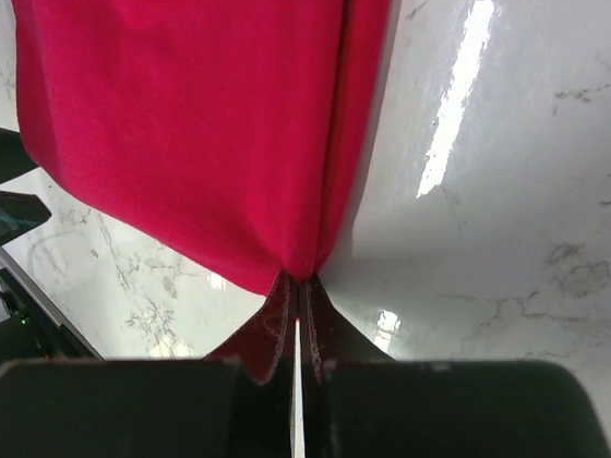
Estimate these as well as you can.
**Question:** From where the camera sits, does the surface at (x=566, y=141) lie nearer than the surface at (x=69, y=17)?
**Answer:** yes

**Question:** At what distance from the camera does the surface at (x=179, y=23) appear in mm? Reply in plain English.
**Answer:** Looking through the camera, the surface at (x=179, y=23) is about 131 mm away.

**Question:** Under 100 mm from the camera, the surface at (x=80, y=25)?
**Answer:** no

**Question:** For the log: distance between the surface at (x=566, y=141) and the surface at (x=260, y=91) in mm? Reply in plain English.
**Answer:** Between the surface at (x=566, y=141) and the surface at (x=260, y=91), the distance is 78 mm.

